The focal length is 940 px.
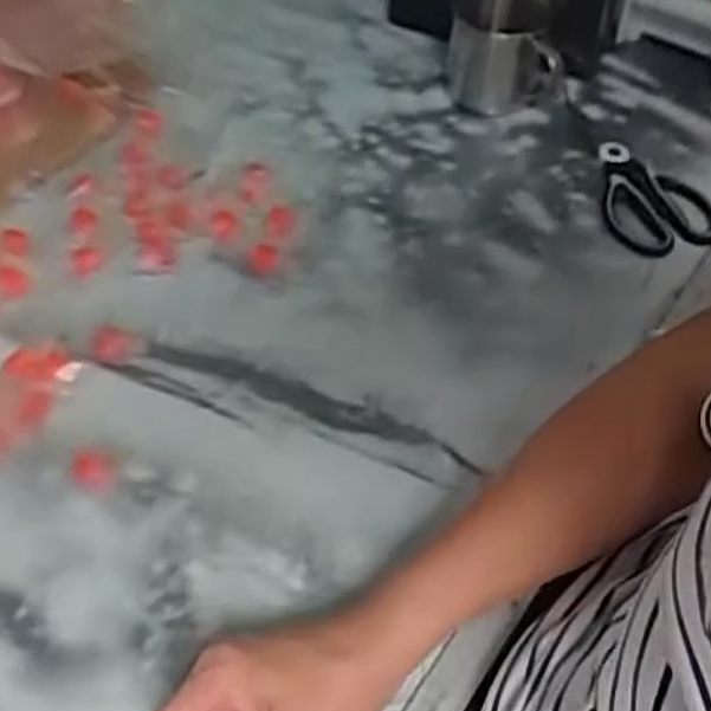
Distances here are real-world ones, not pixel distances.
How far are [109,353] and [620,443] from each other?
34.0cm

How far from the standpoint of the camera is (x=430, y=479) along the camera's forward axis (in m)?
0.56

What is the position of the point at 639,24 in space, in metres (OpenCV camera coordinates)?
(0.255, -0.297, 0.845)

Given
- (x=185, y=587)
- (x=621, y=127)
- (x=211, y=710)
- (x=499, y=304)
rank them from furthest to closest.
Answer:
(x=621, y=127) > (x=499, y=304) > (x=185, y=587) > (x=211, y=710)

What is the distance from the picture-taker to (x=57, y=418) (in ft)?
1.90

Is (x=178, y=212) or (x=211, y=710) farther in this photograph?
(x=178, y=212)

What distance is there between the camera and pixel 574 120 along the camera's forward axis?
32.23 inches

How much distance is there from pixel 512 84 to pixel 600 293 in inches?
8.44

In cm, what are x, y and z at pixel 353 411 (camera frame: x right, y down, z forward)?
(-0.1, 3.5, 59.6)

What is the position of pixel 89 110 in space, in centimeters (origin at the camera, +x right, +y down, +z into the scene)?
(-20.8, -19.1, 75.2)

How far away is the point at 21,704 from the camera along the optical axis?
1.541 ft

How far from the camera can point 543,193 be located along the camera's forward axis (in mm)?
745

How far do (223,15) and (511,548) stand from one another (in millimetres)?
632

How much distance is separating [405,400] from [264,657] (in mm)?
228

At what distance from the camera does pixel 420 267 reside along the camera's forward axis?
68.4 centimetres

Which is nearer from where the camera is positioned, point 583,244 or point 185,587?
point 185,587

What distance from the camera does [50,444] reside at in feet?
1.86

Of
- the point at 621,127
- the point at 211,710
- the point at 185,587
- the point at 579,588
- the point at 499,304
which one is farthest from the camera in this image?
the point at 621,127

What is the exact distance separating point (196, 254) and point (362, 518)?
249 mm

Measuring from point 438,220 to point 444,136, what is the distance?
107 millimetres

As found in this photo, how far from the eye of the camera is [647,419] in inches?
17.48

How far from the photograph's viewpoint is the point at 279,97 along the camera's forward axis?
837 mm

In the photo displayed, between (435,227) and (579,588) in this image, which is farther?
(435,227)
